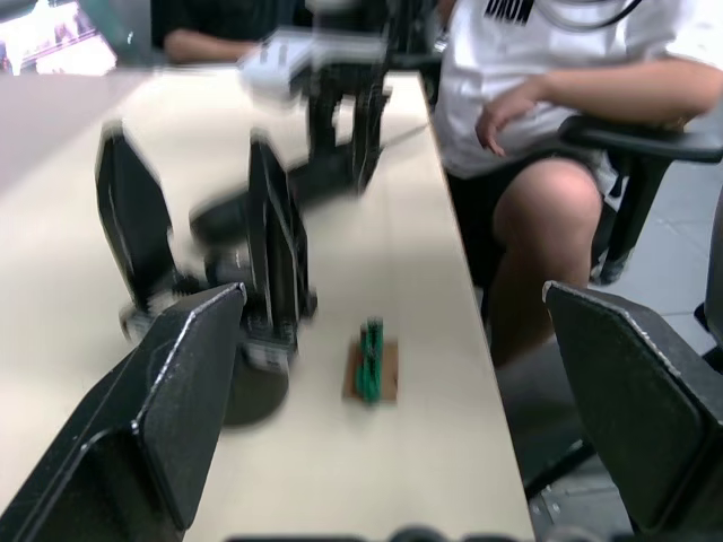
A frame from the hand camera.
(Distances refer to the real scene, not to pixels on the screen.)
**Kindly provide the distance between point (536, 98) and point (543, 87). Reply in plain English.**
I get 0.021 m.

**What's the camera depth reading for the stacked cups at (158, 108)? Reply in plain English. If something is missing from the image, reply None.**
None

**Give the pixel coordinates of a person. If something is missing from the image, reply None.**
(541, 102)

